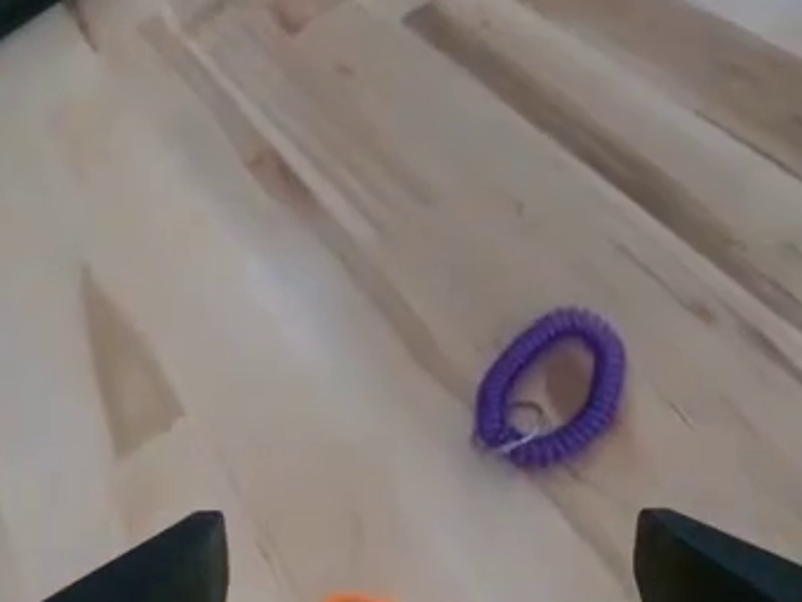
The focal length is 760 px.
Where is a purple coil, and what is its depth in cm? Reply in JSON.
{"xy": [535, 452], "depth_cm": 23.4}
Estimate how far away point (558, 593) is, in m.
0.220
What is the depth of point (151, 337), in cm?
31.8
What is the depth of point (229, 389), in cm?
29.3
